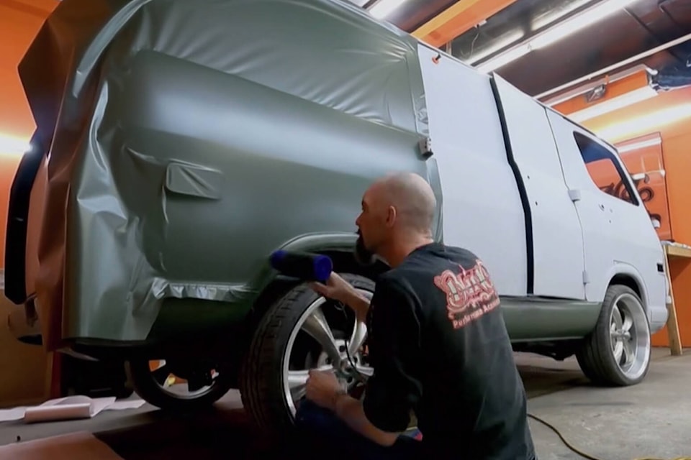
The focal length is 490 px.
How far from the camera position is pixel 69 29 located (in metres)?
1.36

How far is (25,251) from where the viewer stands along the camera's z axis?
1.82m

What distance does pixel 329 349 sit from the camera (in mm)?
1567

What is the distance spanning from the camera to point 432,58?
2.23 meters

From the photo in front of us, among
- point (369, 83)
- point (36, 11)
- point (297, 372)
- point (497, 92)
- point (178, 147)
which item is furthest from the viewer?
point (36, 11)

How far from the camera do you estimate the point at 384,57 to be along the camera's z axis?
6.31 ft

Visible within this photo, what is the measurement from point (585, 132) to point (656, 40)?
3614 millimetres

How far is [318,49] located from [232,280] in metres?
0.88

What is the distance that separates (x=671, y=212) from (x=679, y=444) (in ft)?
18.1

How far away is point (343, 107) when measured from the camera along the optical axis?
67.0 inches

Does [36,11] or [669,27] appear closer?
[36,11]

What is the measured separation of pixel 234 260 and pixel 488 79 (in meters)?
1.88

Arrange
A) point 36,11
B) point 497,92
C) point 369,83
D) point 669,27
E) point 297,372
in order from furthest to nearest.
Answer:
point 669,27
point 36,11
point 497,92
point 369,83
point 297,372

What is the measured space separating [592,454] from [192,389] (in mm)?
1943

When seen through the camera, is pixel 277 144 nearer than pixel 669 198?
Yes

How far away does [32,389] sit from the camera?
3.67 metres

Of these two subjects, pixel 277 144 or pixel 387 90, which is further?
pixel 387 90

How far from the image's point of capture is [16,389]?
11.8 ft

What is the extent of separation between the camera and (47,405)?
9.28 ft

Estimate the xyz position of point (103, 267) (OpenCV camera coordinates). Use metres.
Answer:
(-0.56, 0.09, 1.13)

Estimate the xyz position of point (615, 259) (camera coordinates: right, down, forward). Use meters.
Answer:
(1.75, 0.19, 3.18)

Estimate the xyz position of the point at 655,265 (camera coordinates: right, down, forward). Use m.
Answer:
(2.35, 0.27, 3.71)

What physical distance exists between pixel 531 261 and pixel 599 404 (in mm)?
940
